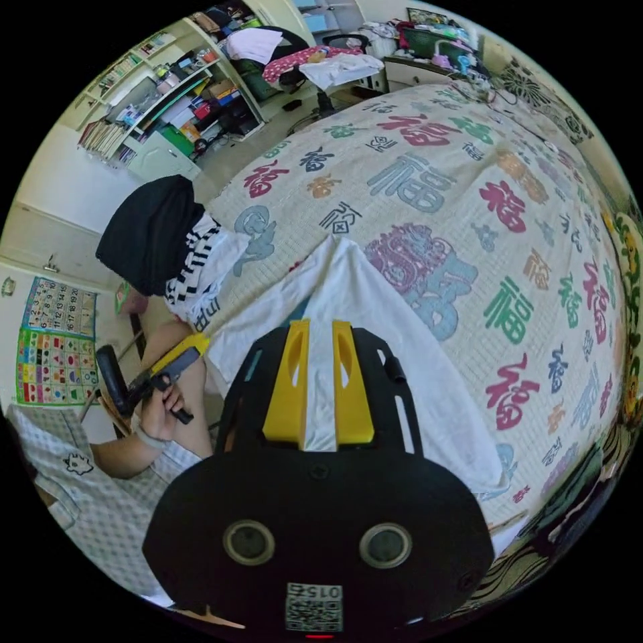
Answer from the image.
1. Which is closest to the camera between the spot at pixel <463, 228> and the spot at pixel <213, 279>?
the spot at pixel <463, 228>
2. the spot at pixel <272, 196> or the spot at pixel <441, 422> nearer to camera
the spot at pixel <441, 422>
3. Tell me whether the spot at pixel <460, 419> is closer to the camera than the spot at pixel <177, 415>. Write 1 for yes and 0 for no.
1
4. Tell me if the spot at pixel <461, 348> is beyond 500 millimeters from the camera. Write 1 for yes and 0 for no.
0
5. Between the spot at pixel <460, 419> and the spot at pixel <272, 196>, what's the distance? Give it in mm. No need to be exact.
approx. 668 millimeters
